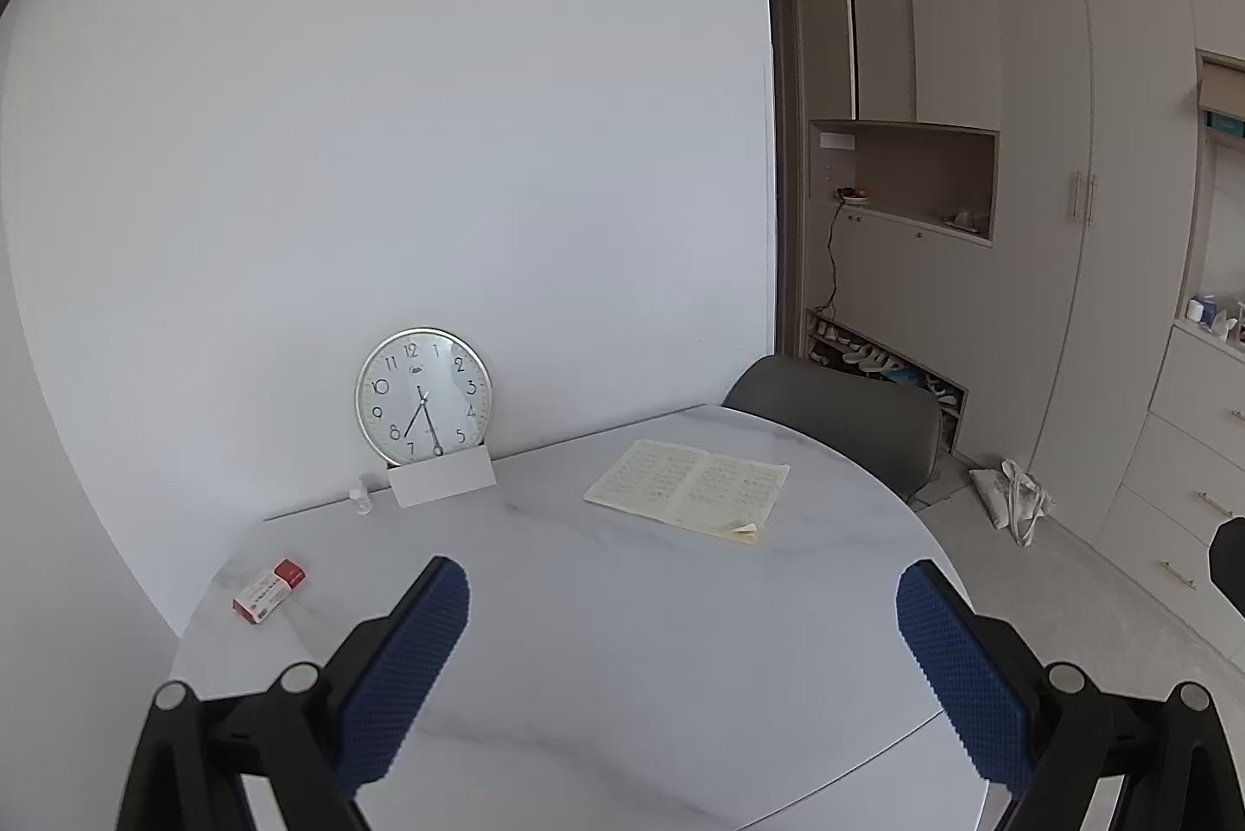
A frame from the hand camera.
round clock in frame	Yes
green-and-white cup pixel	Green-and-white cup not visible
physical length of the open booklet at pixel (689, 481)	307 millimetres
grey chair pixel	(834, 415)
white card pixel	(441, 479)
